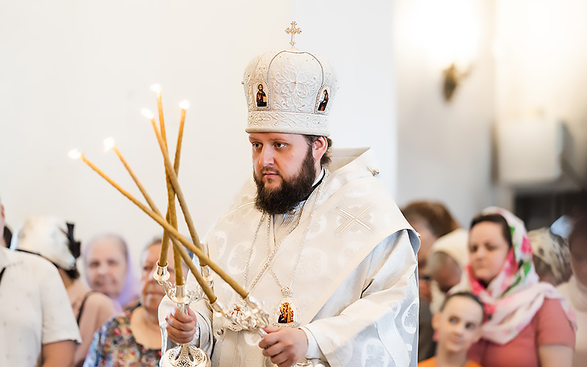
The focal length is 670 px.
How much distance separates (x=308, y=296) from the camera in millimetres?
2807

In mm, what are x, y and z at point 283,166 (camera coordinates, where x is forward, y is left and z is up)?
(2854, 42, 70)

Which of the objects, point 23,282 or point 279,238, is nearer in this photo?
point 279,238

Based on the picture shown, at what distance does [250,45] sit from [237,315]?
2752 millimetres

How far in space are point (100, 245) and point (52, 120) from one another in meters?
1.07

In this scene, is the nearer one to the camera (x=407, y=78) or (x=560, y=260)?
(x=560, y=260)

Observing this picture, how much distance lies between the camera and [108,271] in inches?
207

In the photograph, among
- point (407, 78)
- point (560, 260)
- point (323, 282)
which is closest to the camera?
point (323, 282)

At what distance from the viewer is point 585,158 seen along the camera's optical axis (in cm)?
427

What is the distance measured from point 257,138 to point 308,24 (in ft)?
6.82

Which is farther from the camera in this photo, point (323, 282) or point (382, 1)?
point (382, 1)

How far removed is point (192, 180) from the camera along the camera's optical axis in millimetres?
5180

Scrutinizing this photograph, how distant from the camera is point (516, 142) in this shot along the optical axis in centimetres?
469

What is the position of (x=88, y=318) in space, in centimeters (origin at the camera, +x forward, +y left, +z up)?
(508, 156, -103)

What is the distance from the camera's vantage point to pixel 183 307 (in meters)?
2.47

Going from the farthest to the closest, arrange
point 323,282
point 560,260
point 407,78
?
point 407,78
point 560,260
point 323,282

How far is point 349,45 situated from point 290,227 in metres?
2.25

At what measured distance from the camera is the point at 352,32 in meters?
4.92

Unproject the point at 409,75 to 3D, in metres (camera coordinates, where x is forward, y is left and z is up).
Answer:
(5.10, -0.88, 0.82)

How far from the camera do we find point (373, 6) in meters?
5.00

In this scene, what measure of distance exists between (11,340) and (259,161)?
2.81 meters

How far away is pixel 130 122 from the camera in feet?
17.4

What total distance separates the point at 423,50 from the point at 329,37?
0.79m
